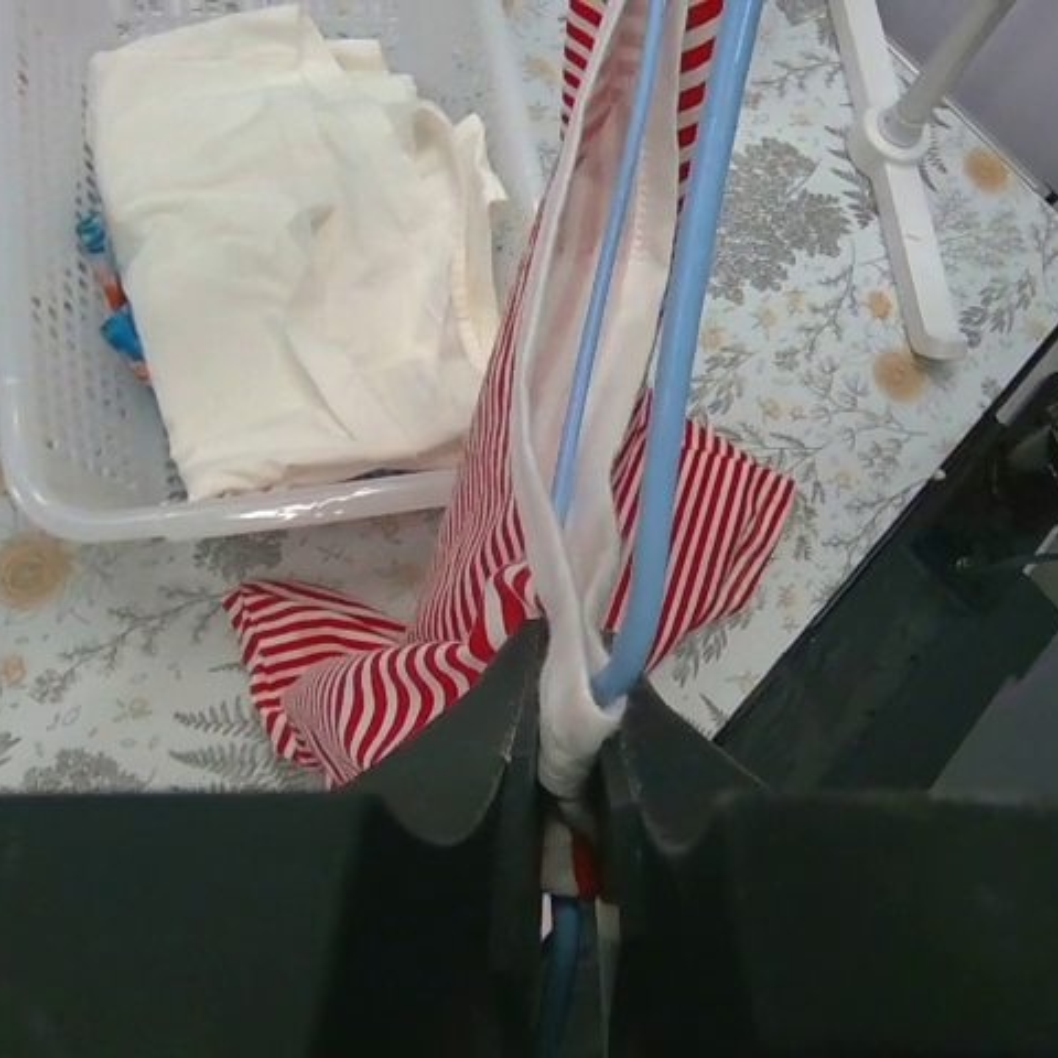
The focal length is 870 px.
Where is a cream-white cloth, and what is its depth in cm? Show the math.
Position in the image: (296, 208)
Edges: (123, 278), (490, 213)
Span in the image = sqrt((490 - 123)^2 + (278 - 213)^2) = 373 px
Real span: about 20.2 cm
Depth = focal length * real span / span in the image = 870 * 20.2 / 373 = 47.1 cm
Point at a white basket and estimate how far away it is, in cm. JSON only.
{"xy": [91, 474], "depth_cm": 41.9}
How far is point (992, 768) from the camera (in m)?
0.555
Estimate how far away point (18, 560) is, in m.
0.458
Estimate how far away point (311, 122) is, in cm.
49.1
